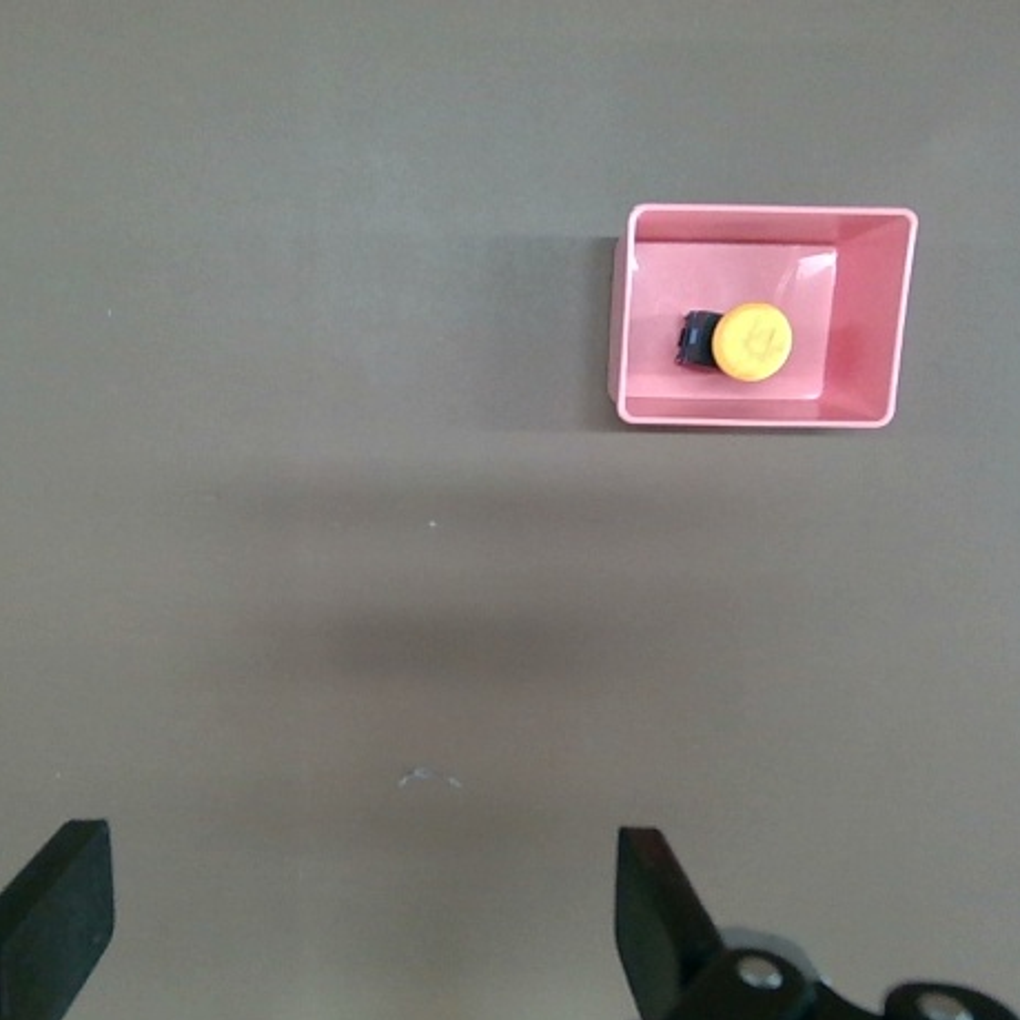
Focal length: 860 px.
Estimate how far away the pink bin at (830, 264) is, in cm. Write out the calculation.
True size ≈ 15.2 cm
Opposite edges: (613, 313), (904, 319)
Size in the image = √((904 − 613)² + (319 − 313)²) = 291 px
Distance = focal length × true size ÷ size in the image = 860 × 15.2 ÷ 291 = 44.9 cm
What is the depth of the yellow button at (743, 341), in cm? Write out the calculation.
True size ≈ 3.9 cm
Opposite edges: (712, 341), (790, 341)
Size in the image = 790 − 712 = 78 px
Distance = focal length × true size ÷ size in the image = 860 × 3.9 ÷ 78 = 43.0 cm
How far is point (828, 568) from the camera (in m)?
0.536
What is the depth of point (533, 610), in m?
0.545
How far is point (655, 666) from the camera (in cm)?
55.1
